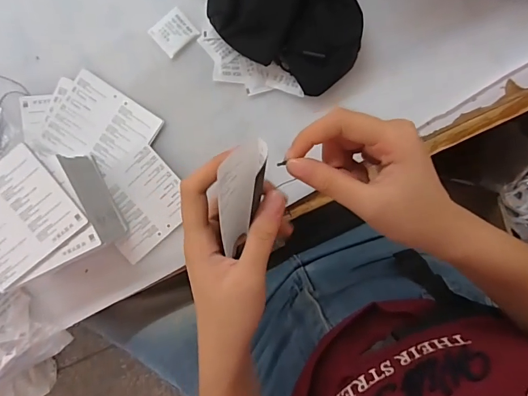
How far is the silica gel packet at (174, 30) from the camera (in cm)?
41.2
